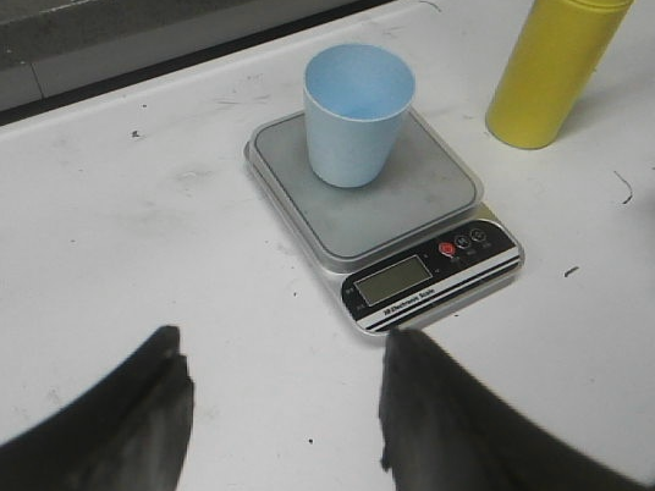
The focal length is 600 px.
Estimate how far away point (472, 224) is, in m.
0.45
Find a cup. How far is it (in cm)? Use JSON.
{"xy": [359, 87], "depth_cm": 43.3}
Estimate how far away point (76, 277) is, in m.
0.44
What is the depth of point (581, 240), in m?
0.48
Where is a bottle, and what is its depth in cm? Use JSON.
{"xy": [582, 1], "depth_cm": 41.4}
